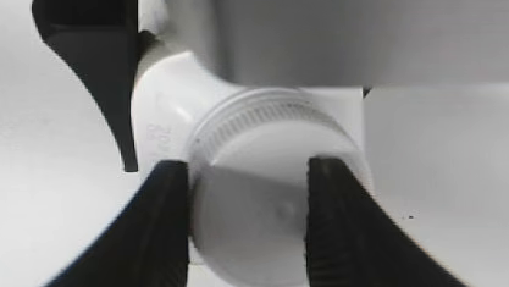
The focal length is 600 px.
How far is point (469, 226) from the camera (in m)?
0.273
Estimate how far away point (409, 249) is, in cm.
8.5
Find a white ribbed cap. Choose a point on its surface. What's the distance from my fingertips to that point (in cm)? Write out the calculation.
Where the fingertips would meet: pixel (250, 204), depth ≈ 12.1 cm
White ribbed cap: pixel (252, 149), depth ≈ 12.6 cm
Ahead = object depth - fingertip depth = 12.6 - 12.1 = 0.5 cm
Right of the fingertips ≈ 0.0 cm
Down from the fingertips ≈ -1.1 cm
Total distance = √(ahead² + right² + down²) = √(0.5² + 0.0² + (-1.1)²) = 1.2 cm
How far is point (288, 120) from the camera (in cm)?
12.6
